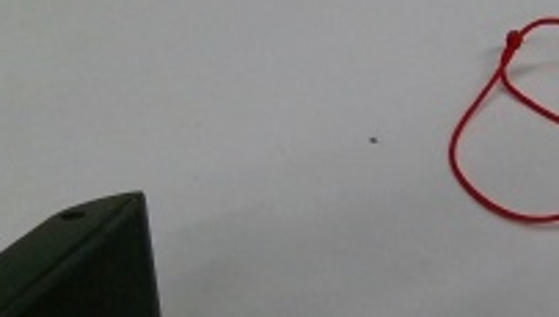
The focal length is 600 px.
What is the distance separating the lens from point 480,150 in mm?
145

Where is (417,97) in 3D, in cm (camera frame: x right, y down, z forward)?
(3.6, -1.6, 15.6)

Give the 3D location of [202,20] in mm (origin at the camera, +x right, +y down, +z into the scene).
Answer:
(-20, -37, 174)

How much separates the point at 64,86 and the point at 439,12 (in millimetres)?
102

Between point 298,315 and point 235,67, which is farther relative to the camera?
point 235,67

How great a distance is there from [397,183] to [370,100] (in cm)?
2.6

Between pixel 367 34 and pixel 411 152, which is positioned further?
pixel 367 34

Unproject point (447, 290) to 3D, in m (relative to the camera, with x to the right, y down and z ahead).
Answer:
(0.037, 0.029, 0.125)

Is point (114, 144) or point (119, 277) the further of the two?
point (114, 144)

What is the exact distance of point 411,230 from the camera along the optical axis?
0.134 m

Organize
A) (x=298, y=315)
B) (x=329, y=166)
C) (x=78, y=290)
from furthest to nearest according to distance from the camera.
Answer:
1. (x=329, y=166)
2. (x=298, y=315)
3. (x=78, y=290)

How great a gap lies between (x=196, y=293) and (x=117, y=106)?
0.055 meters

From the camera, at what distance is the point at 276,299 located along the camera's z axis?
0.128 metres

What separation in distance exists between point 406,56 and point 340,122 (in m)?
0.030

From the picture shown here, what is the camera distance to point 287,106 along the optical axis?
15.6 cm

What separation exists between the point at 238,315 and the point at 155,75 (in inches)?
2.71

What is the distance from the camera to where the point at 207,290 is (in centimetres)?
13.0

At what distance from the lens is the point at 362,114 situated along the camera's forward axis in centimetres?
15.4

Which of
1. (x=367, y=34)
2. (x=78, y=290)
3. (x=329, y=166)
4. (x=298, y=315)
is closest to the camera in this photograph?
(x=78, y=290)

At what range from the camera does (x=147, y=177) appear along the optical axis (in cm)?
14.7

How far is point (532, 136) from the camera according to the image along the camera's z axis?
14.7 cm

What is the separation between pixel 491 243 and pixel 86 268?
9.0cm

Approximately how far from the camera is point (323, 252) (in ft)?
0.435
